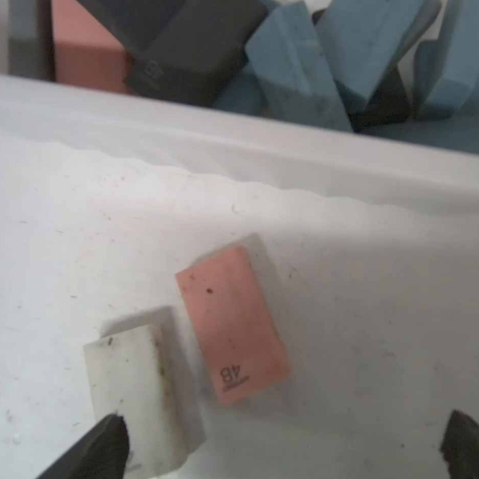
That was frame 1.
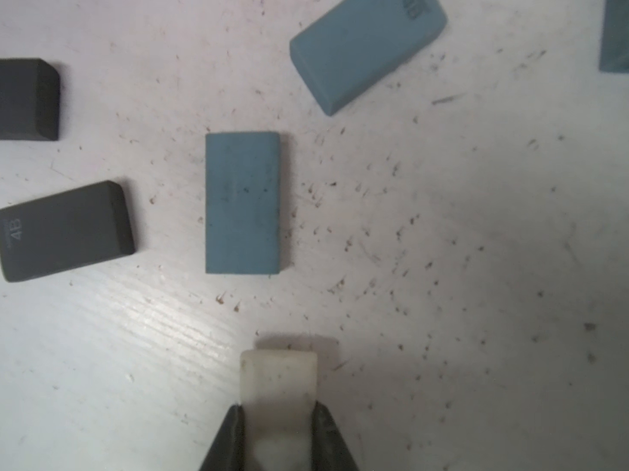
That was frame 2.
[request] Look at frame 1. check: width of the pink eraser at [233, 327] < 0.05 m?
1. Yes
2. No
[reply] 1.
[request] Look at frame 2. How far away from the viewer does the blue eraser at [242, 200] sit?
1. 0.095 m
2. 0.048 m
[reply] 1.
